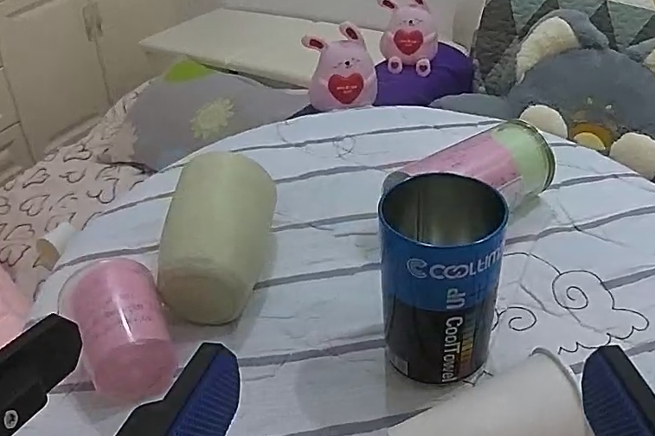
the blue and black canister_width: 6 cm
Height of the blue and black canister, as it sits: 10 cm
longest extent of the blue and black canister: 12 cm
